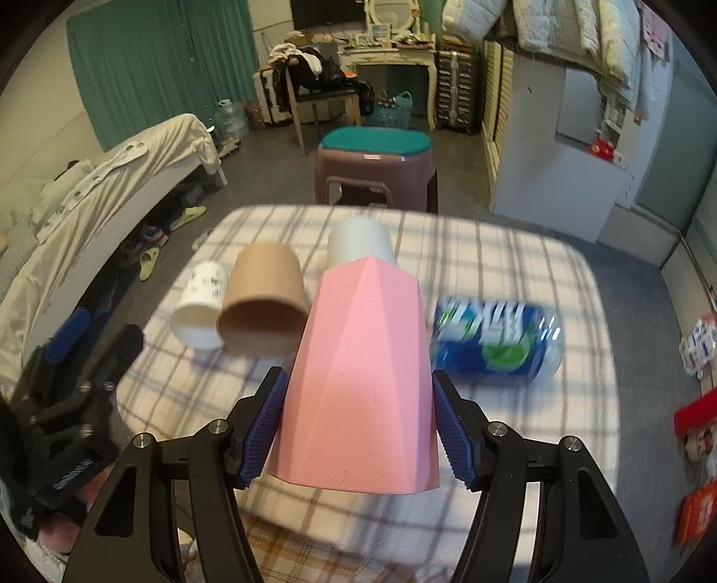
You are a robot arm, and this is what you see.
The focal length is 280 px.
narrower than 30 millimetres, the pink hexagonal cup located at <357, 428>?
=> No.
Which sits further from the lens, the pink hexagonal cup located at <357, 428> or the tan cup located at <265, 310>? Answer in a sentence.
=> The tan cup is deeper.
